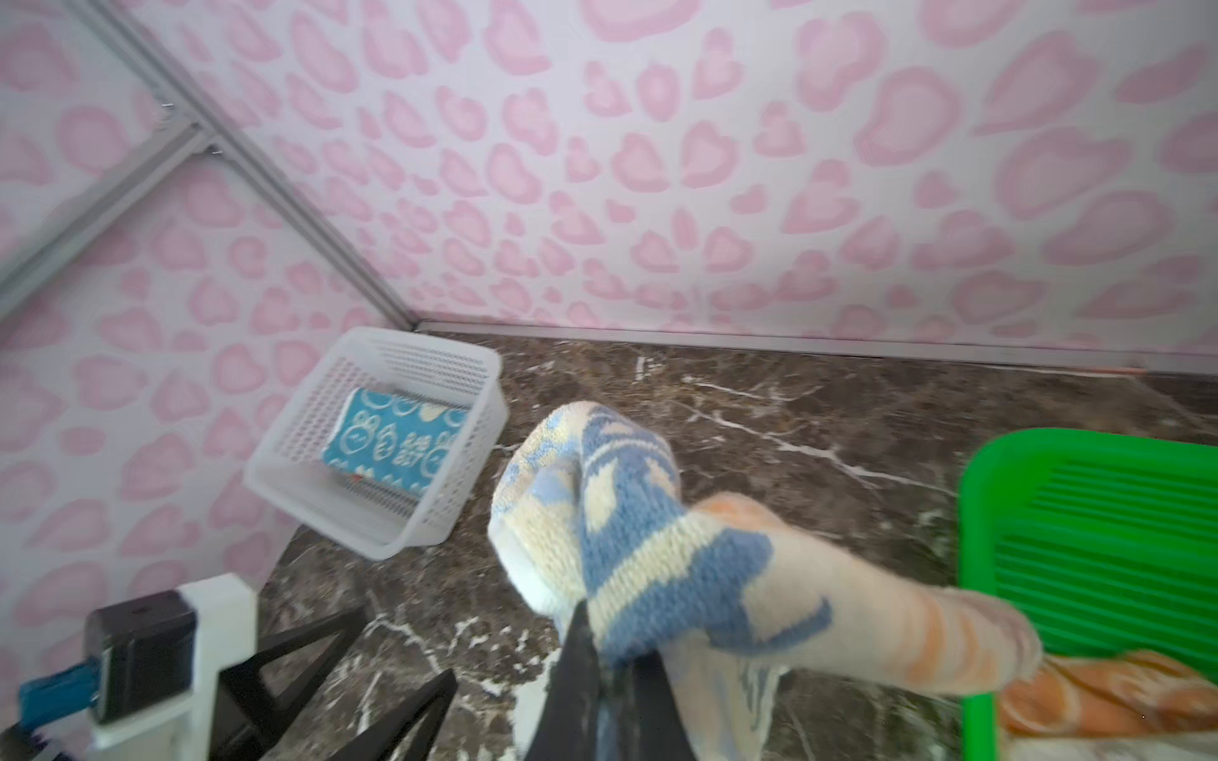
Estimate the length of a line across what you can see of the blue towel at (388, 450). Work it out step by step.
Actual span ~ 13.3 cm
Opposite edges: (377, 483), (407, 396)
Apparent span = sqrt((407 - 377)**2 + (483 - 396)**2) = 92 px
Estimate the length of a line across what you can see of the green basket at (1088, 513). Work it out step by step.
Actual span ~ 16.1 cm
Opposite edges: (1080, 655), (1107, 434)
Apparent span = sqrt((1107 - 1080)**2 + (655 - 434)**2) = 223 px
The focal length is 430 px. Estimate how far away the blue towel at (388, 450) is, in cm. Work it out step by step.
Distance = focal length * actual span / apparent span = 430 * 13.3 / 92 = 62.2 cm
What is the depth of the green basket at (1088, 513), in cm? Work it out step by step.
Distance = focal length * actual span / apparent span = 430 * 16.1 / 223 = 31.0 cm
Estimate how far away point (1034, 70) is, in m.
0.293
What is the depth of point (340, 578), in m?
0.588
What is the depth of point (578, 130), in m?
0.435
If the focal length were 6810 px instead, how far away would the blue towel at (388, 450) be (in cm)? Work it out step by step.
Distance = focal length * actual span / apparent span = 6810 * 13.3 / 92 = 984.5 cm
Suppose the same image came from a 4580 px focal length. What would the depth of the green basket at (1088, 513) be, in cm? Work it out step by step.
Distance = focal length * actual span / apparent span = 4580 * 16.1 / 223 = 330.7 cm
